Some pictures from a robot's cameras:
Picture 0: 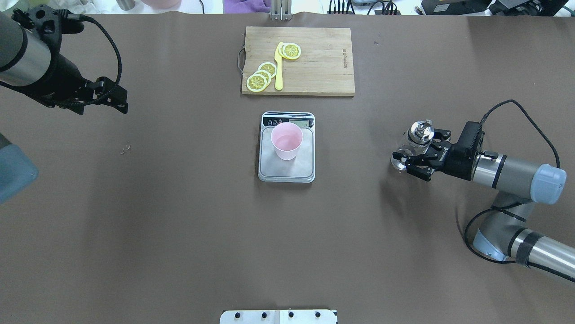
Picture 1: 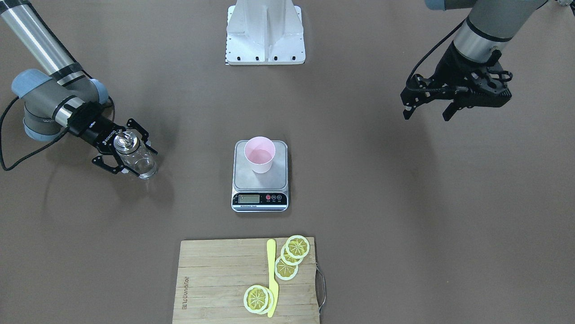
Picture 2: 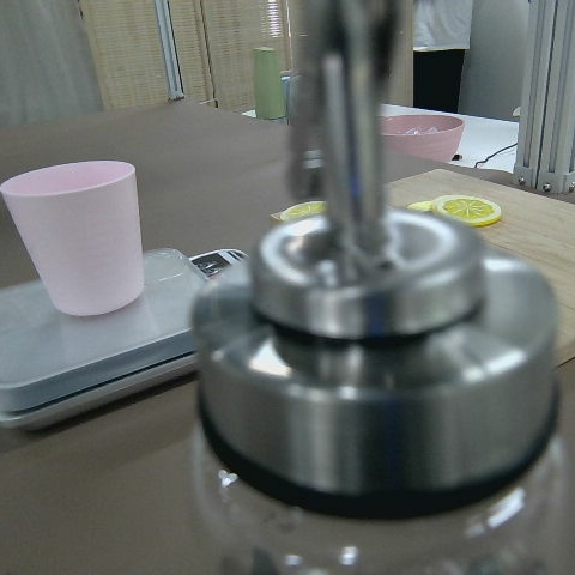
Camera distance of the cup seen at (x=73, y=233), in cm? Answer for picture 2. 31.3 cm
